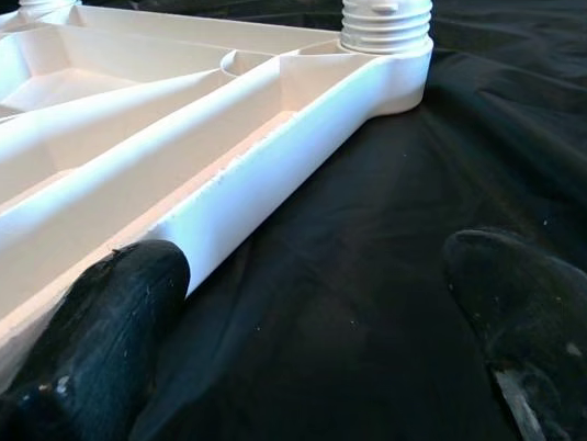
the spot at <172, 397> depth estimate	0.114 m
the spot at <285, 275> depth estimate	0.151 m
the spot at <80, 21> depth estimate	0.310 m
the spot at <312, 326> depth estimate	0.132 m
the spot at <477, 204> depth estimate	0.168 m
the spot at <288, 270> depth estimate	0.153 m
